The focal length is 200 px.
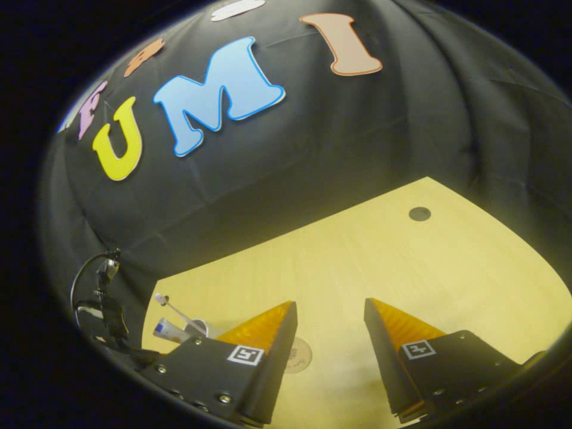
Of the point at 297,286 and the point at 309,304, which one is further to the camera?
the point at 297,286

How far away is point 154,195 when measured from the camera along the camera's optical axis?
20.77 inches

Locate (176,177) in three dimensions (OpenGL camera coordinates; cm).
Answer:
(-32.2, 12.7, -50.0)

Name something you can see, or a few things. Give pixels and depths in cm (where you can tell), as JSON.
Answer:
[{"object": "cup", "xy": [201, 323]}, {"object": "coaster", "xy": [300, 354], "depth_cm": 21.4}, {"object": "cable", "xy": [74, 283]}]

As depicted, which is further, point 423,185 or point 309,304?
point 423,185

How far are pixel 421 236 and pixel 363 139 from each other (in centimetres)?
30.8

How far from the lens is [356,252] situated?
14.51 inches

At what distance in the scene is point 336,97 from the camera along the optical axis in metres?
0.39

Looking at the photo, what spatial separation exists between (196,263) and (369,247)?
2.002ft

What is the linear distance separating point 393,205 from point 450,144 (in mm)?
330

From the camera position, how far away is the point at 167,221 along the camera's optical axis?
577 millimetres

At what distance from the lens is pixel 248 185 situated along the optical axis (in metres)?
0.51

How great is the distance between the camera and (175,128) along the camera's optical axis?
0.42 metres

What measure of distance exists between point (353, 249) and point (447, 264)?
194 mm

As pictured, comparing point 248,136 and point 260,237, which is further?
point 260,237

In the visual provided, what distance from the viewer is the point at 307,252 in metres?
0.44

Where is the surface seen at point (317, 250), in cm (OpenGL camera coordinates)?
(7.1, -9.0, -42.8)

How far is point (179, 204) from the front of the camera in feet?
1.79
